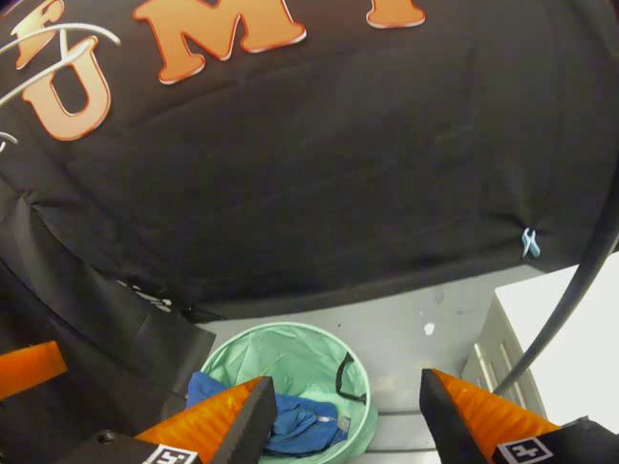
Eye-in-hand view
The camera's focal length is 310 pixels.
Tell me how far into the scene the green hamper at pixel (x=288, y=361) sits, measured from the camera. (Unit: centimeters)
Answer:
Approx. 88.0 cm
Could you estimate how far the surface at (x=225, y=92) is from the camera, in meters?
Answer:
Approx. 0.691 m
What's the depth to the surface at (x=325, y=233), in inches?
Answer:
Approx. 41.5 in
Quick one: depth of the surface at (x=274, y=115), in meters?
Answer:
Approx. 0.756 m
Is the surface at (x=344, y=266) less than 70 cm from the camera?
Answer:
No
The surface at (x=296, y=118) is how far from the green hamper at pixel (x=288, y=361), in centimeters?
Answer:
Approx. 80.9 cm
